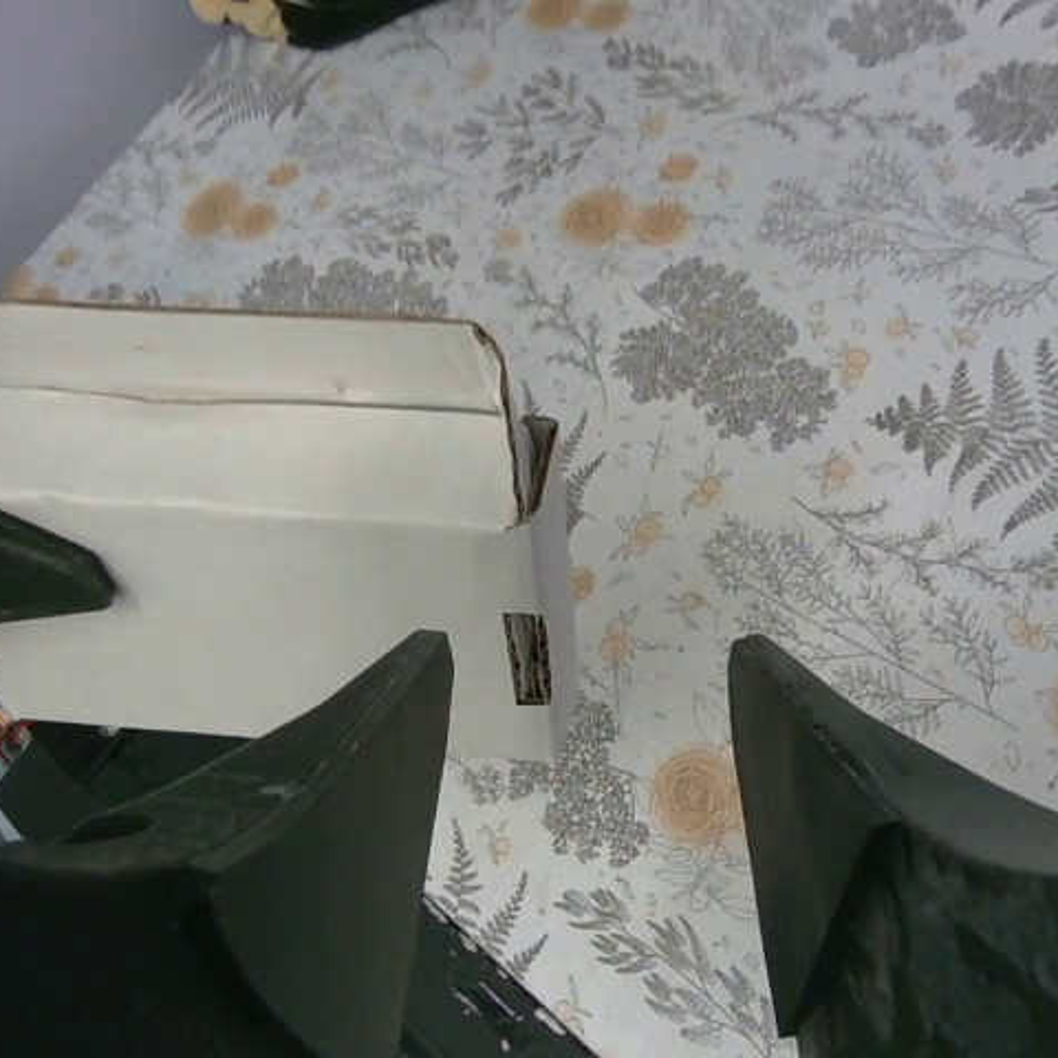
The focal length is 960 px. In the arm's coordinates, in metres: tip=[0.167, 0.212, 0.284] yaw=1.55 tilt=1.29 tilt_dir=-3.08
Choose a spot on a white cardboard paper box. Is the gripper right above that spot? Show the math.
White cardboard paper box: pixel (294, 472)
Going straight down, the gripper lands at: (791, 839)
Error right in the image ~ -0.047 m
Error up in the image ~ 0.031 m
Image right, in the arm's axes = (cos(yaw), sin(yaw)) = (cos(1.55), sin(1.55)) = (0.021, 1.000)
Image up, in the arm's axes = (-sin(yaw), cos(yaw)) = (-1.000, 0.021)
Move = error right * image right + error up * image up = -0.047 * (0.021, 1.000) + 0.031 * (-1.000, 0.021) = (-0.032, -0.046) m
New position = tip + move = (0.167, 0.212) + (-0.032, -0.046) = (0.135, 0.166) m
Length of the move = sqrt((-0.032)**2 + (-0.046)**2) = 0.056 m
Lined up (within 0.02 m)? 0.056 >= 0.02, so no
